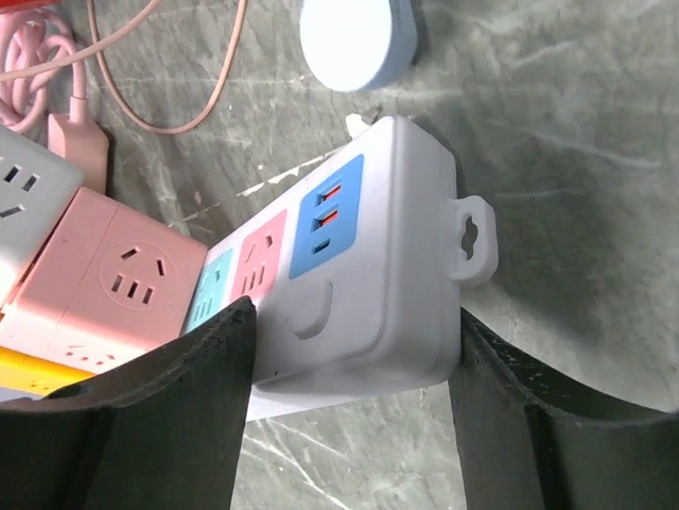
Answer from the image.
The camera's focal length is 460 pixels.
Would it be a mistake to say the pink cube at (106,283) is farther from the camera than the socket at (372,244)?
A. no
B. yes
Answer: A
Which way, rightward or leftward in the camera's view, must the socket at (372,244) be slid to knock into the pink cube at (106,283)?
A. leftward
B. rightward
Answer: A
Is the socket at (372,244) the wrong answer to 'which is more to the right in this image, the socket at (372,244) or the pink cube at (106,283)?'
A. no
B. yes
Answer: A
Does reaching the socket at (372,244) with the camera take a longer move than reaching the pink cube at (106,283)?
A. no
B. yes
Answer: A
